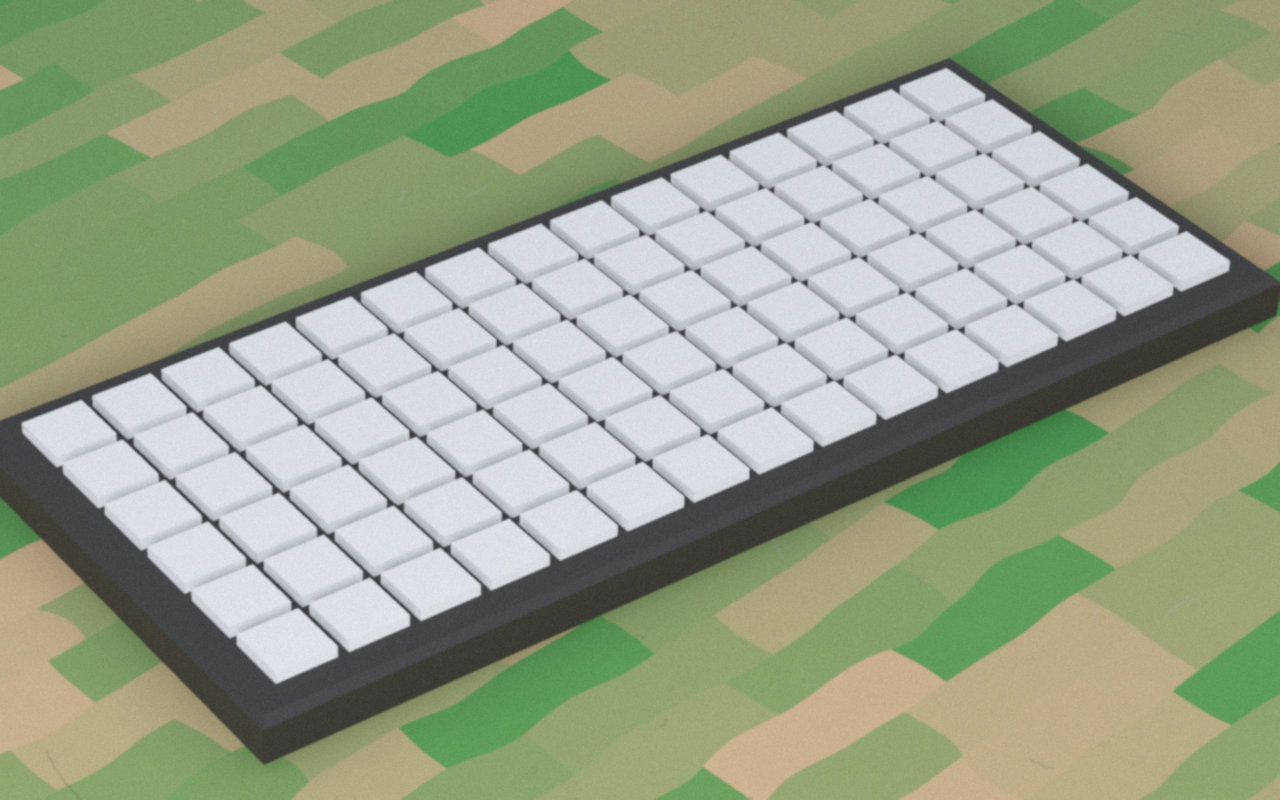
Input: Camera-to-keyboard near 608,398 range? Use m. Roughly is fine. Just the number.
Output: 0.99
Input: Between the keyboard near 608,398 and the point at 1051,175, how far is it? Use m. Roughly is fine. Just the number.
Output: 0.15
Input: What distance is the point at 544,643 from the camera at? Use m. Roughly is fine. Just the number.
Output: 0.94
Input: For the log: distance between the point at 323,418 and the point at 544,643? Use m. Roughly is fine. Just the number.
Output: 0.08
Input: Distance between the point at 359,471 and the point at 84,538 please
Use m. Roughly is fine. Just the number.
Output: 0.07
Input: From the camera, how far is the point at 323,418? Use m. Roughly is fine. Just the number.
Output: 0.98
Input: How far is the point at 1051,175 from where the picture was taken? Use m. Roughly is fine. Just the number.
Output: 1.07
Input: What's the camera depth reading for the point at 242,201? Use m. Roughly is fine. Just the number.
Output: 1.08
